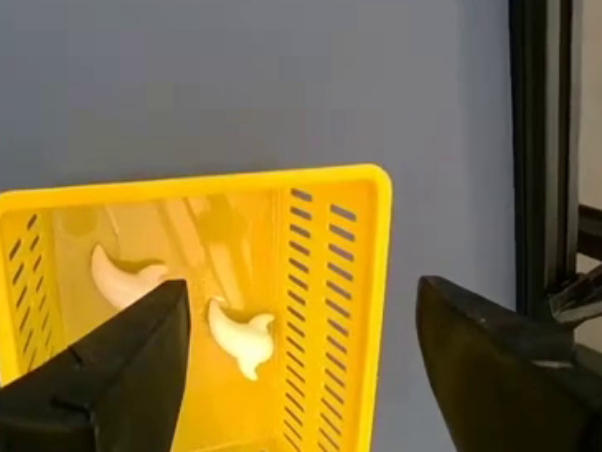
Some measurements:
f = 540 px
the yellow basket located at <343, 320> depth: 189 millimeters
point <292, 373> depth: 226 millimeters
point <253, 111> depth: 198 millimeters
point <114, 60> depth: 172 millimeters
